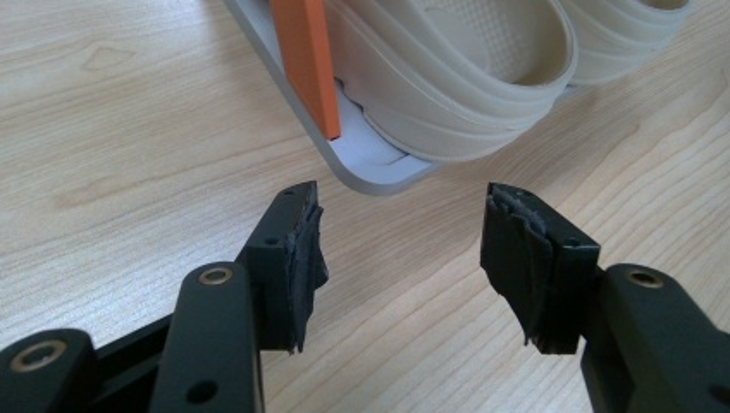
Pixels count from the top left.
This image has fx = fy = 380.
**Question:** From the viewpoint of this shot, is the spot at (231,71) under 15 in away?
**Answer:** yes

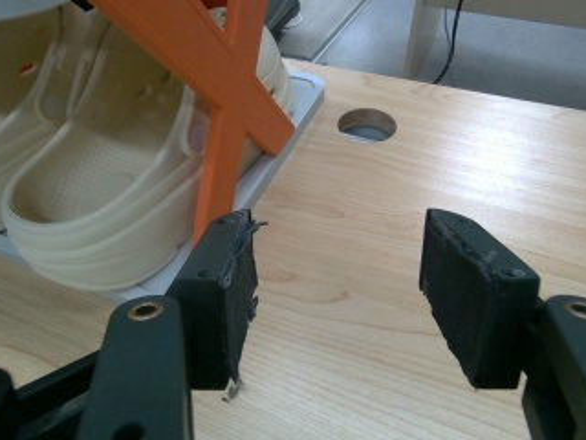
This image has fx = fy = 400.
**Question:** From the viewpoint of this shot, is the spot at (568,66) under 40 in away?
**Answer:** no

